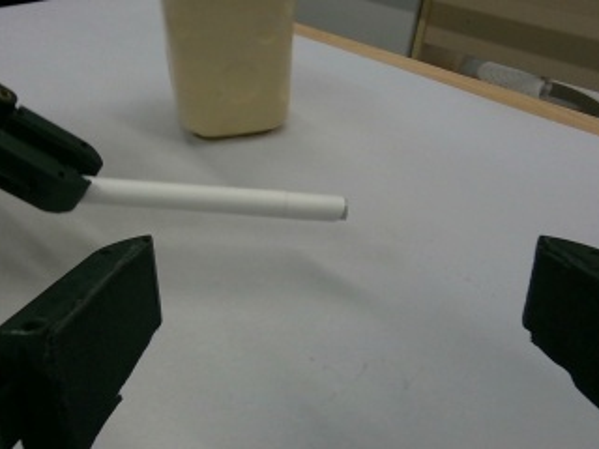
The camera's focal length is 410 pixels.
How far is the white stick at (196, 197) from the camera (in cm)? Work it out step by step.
Real span: about 11.7 cm
Edge pixels: (89, 189), (347, 209)
Apparent span = sqrt((347 - 89)^2 + (209 - 189)^2) = 259 px
Distance = focal length * real span / apparent span = 410 * 11.7 / 259 = 18.5 cm
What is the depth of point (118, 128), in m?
0.308
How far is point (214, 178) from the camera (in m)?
0.267
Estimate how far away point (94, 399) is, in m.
0.066
